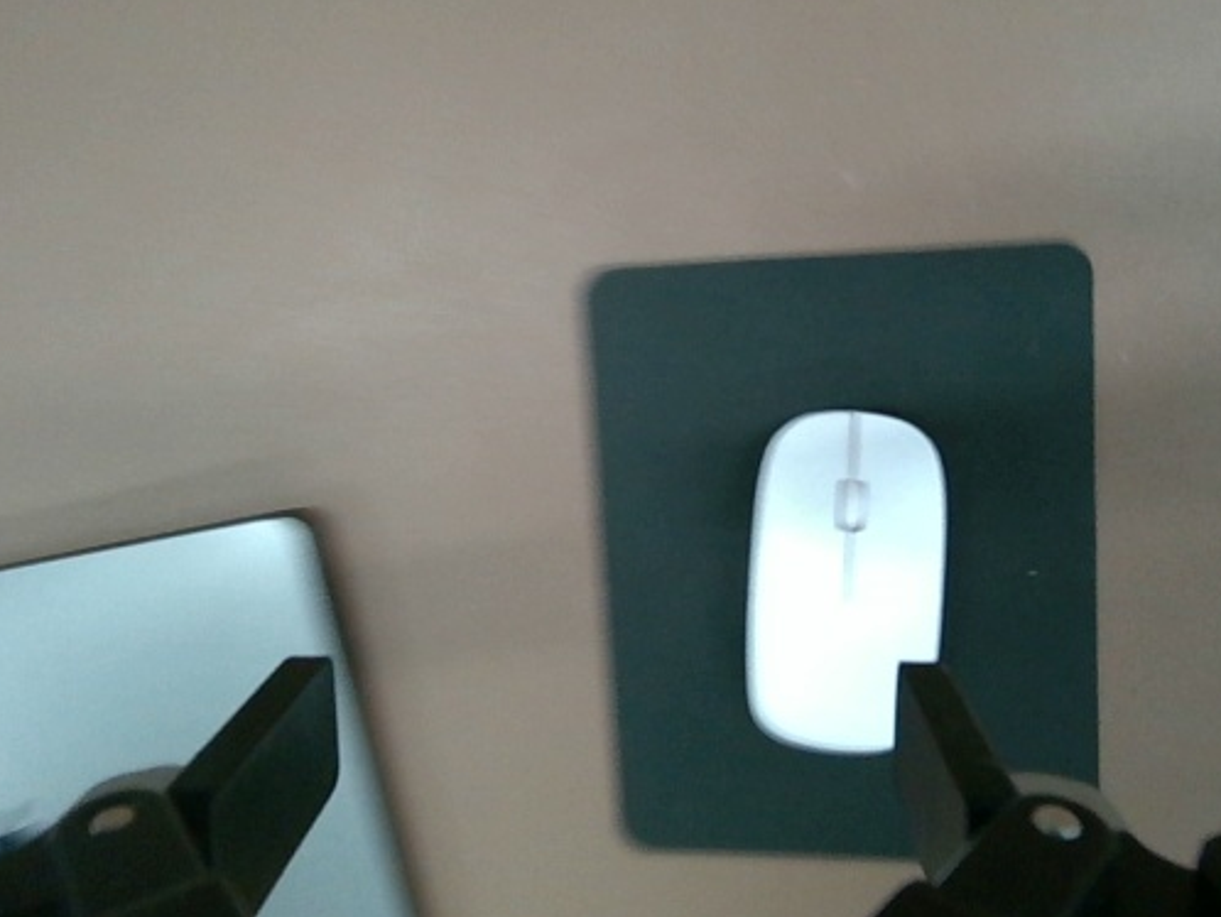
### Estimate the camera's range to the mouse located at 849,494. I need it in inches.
11.0 in

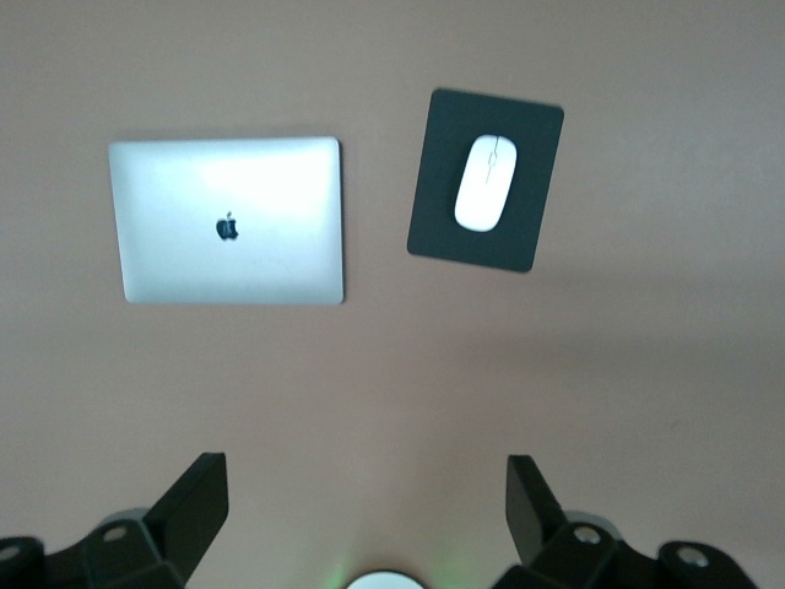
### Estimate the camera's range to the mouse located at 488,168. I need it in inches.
22.4 in

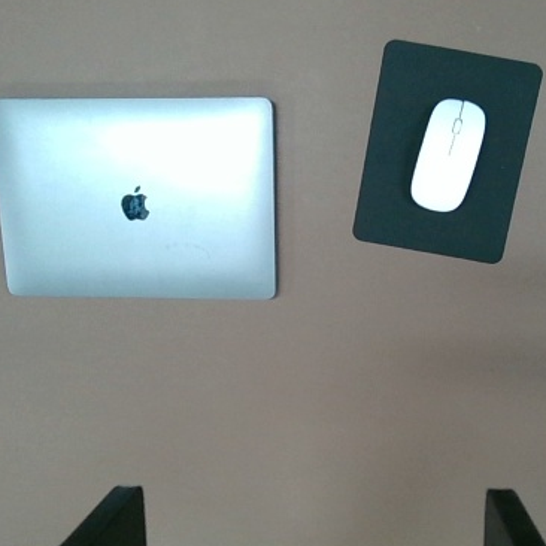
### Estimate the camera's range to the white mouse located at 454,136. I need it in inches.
22.7 in

